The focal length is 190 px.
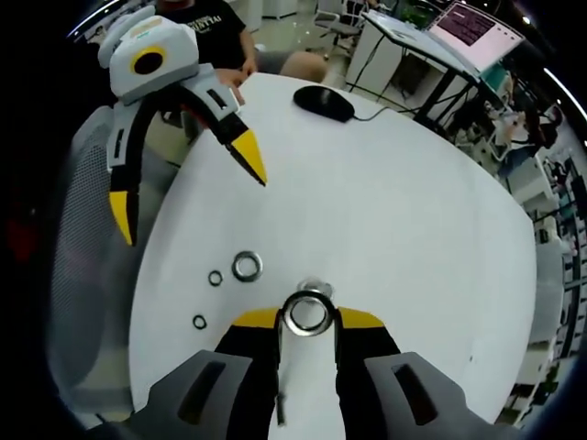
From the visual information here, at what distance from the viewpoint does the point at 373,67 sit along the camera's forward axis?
1.177 m

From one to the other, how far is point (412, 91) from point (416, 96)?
0.071 meters

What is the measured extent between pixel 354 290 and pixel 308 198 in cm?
12.7

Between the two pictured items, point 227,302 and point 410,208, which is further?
point 410,208

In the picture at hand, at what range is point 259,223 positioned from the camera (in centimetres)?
22.8

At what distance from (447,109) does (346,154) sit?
1.409m

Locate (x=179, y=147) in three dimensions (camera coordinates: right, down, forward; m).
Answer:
(-0.585, -0.376, 0.761)

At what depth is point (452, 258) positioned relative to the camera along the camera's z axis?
9.69 inches

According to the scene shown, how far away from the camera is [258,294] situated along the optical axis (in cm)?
20.4

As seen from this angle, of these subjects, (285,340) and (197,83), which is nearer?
(197,83)

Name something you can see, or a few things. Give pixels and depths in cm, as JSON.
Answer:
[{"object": "washer", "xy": [308, 311], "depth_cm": 20.5}, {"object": "black mouse", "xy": [324, 104], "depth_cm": 27.8}]

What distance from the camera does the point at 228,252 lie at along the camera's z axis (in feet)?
0.702

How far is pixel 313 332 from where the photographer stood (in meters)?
0.120

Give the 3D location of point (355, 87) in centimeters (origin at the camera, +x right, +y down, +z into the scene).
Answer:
(51.6, -127.8, 143.9)

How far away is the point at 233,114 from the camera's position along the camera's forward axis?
0.451 ft

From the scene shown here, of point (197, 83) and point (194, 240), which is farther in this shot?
point (194, 240)

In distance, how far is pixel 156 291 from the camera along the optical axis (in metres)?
0.187

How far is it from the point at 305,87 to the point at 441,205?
312 mm
